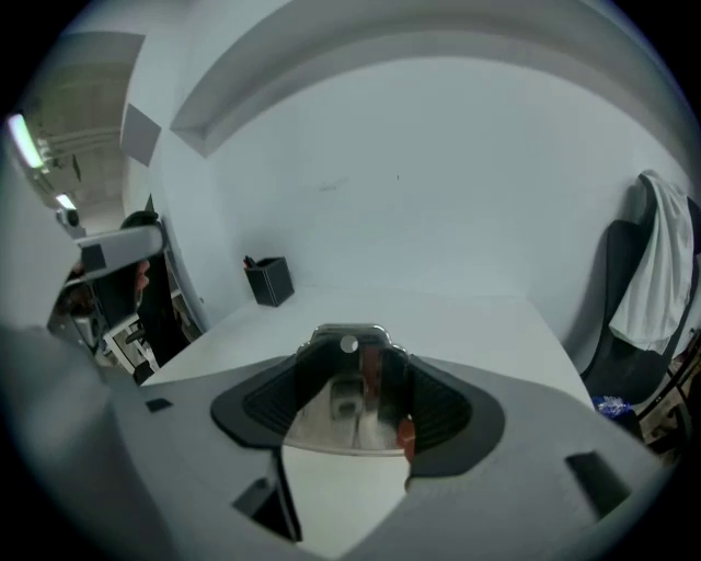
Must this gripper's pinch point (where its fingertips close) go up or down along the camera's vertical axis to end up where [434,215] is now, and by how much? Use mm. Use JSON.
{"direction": "up", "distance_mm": 192}

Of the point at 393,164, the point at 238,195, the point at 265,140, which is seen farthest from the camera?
the point at 238,195

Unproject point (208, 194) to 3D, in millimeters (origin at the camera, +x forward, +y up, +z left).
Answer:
(530, 352, 612)

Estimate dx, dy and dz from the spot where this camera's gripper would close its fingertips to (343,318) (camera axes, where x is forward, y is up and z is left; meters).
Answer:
(0.276, -0.045, 0.014)

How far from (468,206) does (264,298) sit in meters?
0.564

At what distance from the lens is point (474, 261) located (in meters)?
0.346

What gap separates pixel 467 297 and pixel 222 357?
60.6 cm

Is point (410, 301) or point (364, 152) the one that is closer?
point (364, 152)

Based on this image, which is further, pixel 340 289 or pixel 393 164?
pixel 340 289

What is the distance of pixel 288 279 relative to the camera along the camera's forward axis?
1.565 ft

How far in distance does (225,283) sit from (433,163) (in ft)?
2.851

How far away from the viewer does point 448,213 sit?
0.325 metres

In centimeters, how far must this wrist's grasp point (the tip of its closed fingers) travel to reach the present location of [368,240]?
34.8

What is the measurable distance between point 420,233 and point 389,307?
0.192 m

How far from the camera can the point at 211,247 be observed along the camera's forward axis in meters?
0.577

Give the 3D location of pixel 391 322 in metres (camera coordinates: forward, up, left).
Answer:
(0.352, -0.101, -0.087)

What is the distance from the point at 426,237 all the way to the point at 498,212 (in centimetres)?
17.8

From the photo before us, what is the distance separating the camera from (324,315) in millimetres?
402

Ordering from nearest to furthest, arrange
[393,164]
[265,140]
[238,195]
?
[393,164], [265,140], [238,195]

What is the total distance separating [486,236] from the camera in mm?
312

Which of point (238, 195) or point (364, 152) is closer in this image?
point (364, 152)

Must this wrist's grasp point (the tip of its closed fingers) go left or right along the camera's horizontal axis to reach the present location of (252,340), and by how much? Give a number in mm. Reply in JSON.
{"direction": "left", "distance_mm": 224}

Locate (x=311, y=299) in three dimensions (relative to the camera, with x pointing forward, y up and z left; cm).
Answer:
(46.9, -6.6, 11.8)

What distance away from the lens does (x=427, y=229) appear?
35.7 cm

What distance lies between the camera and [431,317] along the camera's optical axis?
0.349m

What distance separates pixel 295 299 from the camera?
47.7 cm

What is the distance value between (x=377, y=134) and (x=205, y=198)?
71.0 centimetres
